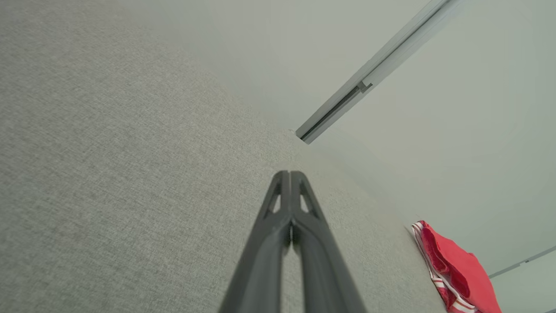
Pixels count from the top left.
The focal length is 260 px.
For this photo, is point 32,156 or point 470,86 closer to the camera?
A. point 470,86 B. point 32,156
B. point 32,156

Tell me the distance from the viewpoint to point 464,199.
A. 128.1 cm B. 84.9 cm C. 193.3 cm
B. 84.9 cm

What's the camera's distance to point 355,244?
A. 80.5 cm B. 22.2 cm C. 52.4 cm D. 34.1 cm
D. 34.1 cm

